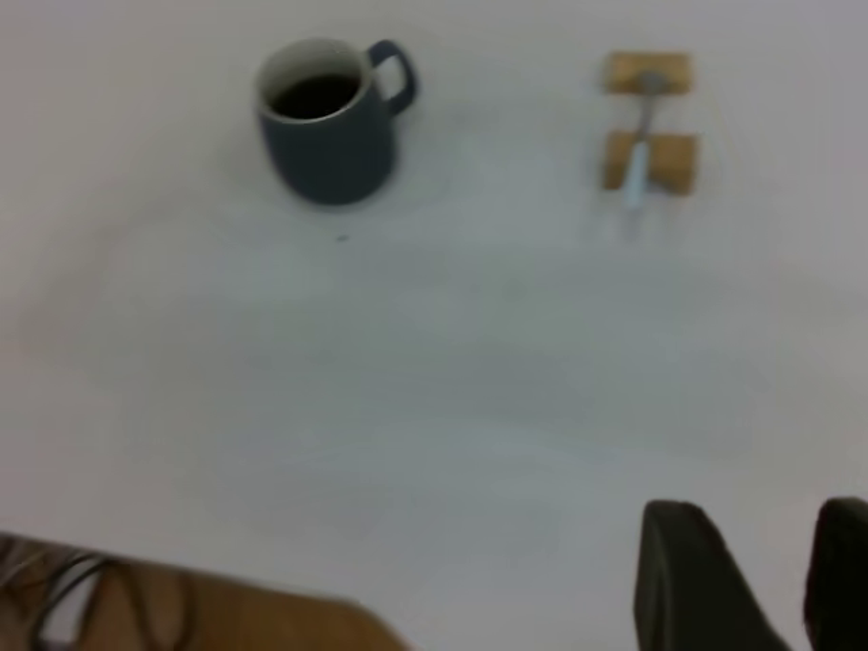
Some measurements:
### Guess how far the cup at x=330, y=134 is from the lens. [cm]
54

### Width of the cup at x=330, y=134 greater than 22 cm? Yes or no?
No

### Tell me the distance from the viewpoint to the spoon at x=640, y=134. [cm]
57

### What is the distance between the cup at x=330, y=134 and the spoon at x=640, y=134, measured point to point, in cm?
21

